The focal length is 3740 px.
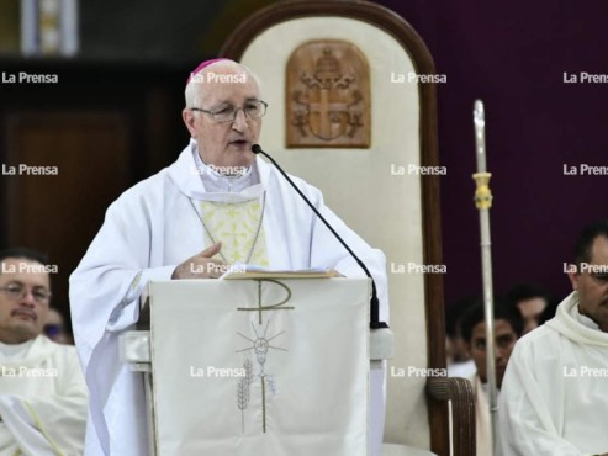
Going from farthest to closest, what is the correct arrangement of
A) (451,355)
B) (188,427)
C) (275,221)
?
1. (451,355)
2. (275,221)
3. (188,427)

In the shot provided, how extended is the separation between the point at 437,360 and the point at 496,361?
1.45m

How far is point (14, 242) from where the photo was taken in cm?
1862

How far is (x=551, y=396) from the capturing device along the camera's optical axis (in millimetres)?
12954

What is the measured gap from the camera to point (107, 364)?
1169cm

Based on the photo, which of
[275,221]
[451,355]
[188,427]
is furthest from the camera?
[451,355]

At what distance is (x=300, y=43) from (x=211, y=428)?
319 cm

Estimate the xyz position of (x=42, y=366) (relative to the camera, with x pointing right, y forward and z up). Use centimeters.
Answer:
(-100, 1429, -53)

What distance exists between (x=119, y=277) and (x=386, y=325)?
969 millimetres

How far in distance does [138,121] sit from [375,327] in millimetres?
8445

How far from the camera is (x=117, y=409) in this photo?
1148cm

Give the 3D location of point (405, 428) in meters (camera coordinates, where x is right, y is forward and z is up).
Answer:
(0.36, 13.23, -0.71)

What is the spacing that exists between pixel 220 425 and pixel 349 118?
3075 mm

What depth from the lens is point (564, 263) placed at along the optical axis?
54.6 ft

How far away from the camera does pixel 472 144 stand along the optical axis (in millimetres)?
17126

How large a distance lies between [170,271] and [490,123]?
5.76 meters

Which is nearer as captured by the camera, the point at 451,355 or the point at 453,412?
the point at 453,412

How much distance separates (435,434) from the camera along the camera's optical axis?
1323 cm

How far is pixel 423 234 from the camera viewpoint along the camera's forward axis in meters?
13.6

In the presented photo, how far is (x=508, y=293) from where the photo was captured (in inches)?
620

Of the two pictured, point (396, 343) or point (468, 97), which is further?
point (468, 97)

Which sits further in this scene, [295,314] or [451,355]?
[451,355]

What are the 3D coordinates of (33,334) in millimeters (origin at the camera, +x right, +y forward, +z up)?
(-1034, 14303, -408)
